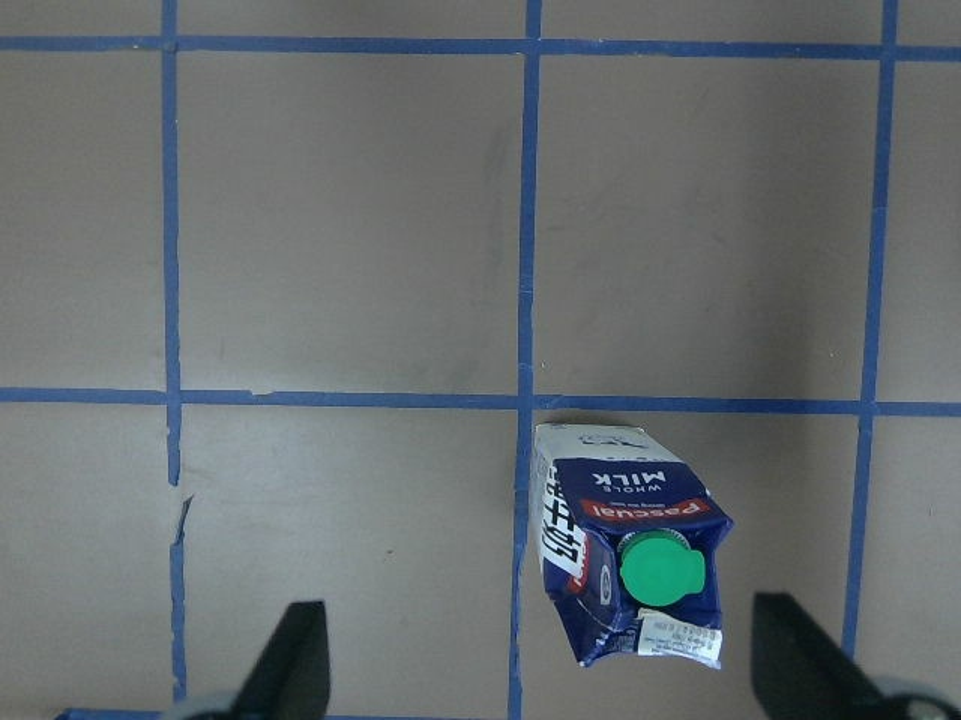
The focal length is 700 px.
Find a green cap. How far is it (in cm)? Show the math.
Position in the image: (662, 570)
Endpoints: (620, 567), (704, 567)
Span in pixels = 704 - 620 = 84 px
True span ~ 3.5 cm
Depth = focal length * true span / span in pixels = 700 * 3.5 / 84 = 29.2 cm
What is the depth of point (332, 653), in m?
0.50
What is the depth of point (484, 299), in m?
0.48
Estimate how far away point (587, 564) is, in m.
0.34
